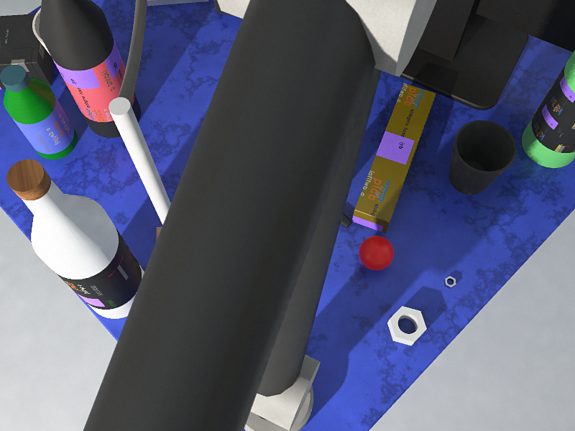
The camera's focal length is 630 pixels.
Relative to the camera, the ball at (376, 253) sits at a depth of 30.0 inches.
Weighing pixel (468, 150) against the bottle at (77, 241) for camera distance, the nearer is the bottle at (77, 241).
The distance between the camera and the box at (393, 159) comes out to 32.3 inches.
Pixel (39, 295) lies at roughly 66.3 inches from the camera.
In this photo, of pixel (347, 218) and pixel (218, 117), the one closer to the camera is pixel (218, 117).
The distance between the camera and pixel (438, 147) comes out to 34.2 inches.
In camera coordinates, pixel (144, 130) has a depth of 34.8 inches.
